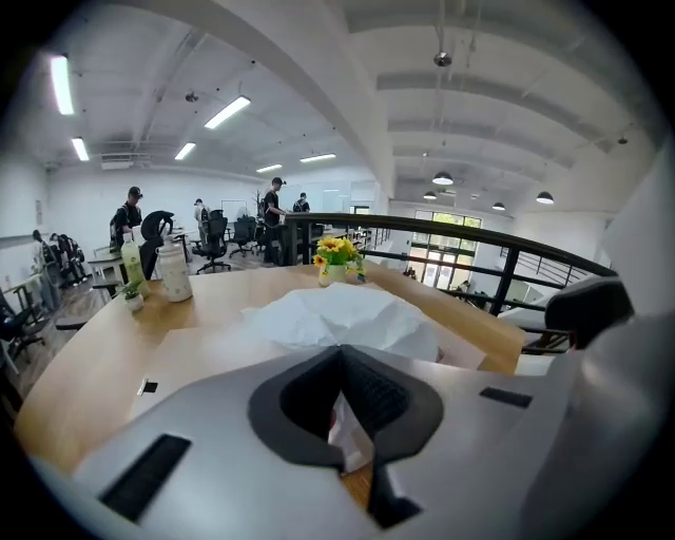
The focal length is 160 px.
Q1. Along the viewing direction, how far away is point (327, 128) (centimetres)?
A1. 346.6cm

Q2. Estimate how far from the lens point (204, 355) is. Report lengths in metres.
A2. 0.216m

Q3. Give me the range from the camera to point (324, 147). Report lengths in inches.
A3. 167.9in

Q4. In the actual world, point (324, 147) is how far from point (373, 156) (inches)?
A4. 98.4in

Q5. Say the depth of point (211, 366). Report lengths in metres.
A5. 0.200m

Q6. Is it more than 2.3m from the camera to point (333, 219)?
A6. no

